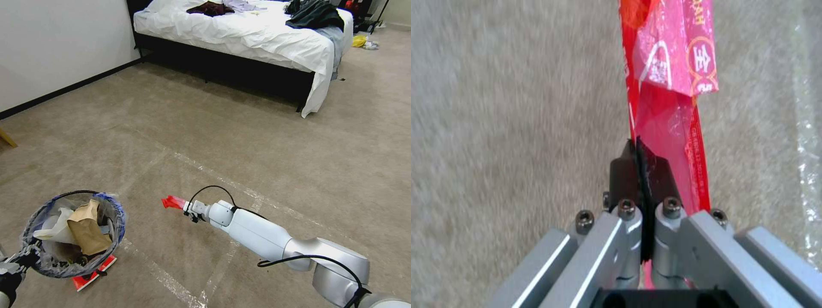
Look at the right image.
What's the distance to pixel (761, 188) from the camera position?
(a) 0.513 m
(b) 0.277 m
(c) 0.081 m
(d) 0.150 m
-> b
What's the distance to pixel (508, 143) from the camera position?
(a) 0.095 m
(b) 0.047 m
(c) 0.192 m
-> c
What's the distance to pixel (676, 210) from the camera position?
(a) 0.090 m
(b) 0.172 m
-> a
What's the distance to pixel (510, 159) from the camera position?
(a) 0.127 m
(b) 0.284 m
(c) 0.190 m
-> c
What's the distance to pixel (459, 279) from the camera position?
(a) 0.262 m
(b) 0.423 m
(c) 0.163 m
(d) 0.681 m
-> c
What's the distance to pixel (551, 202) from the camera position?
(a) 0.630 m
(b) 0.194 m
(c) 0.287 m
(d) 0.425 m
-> b
